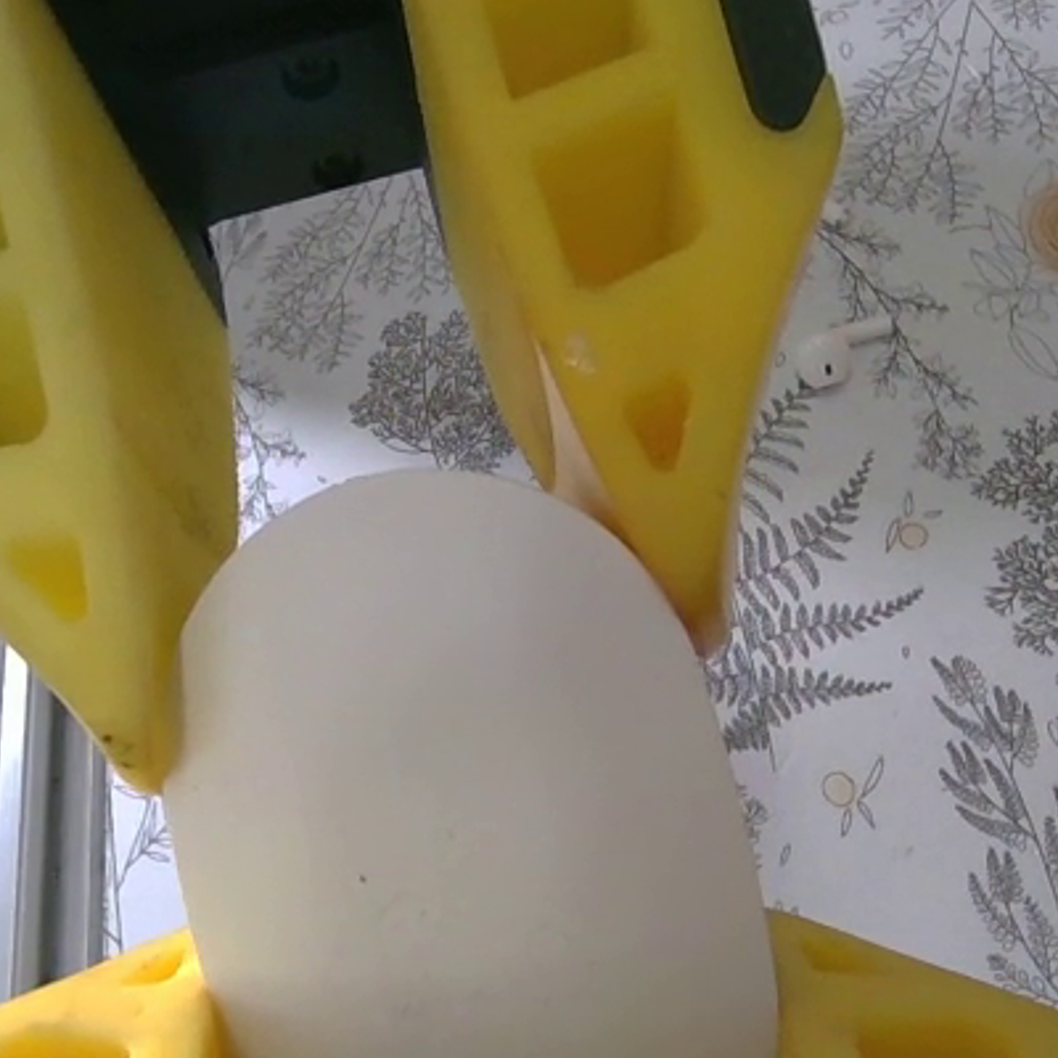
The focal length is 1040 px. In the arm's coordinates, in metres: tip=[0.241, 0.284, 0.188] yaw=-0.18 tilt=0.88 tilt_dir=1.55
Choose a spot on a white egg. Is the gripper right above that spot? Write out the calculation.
White egg: pixel (469, 882)
Going straight down, the gripper lands at: (494, 972)
Offset right in the picture ≈ 0.004 m
Offset up in the picture ≈ 0.005 m
Picture right, in the arm's axes = (cos(yaw), sin(yaw)) = (cos(-0.18), sin(-0.18)) = (0.984, -0.179)
Picture up, in the arm's axes = (-sin(yaw), cos(yaw)) = (0.179, 0.984)
Move = offset right × picture right + offset up × picture up = 0.004 × (0.984, -0.179) + 0.005 × (0.179, 0.984) = (0.005, 0.004) m
Target = tip + move = (0.241, 0.284) + (0.005, 0.004) = (0.246, 0.288) m
Length of the move = √(0.005² + 0.004²) = 0.006 m
Lined up (within 0.02 m)? 0.006 < 0.02, so yes
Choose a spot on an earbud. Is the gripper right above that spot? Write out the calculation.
Earbud: pixel (823, 355)
Going straight down, the gripper lands at: (494, 972)
Offset right in the picture ≈ 0.071 m
Offset up in the picture ≈ 0.180 m
Picture right, in the arm's axes = (cos(yaw), sin(yaw)) = (cos(-0.18), sin(-0.18)) = (0.984, -0.179)
Picture up, in the arm's axes = (-sin(yaw), cos(yaw)) = (0.179, 0.984)
Move = offset right × picture right + offset up × picture up = 0.071 × (0.984, -0.179) + 0.180 × (0.179, 0.984) = (0.102, 0.164) m
Target = tip + move = (0.241, 0.284) + (0.102, 0.164) = (0.343, 0.448) m
Length of the move = √(0.102² + 0.164²) = 0.193 m
Lined up (within 0.02 m)? 0.193 ≥ 0.02, so no
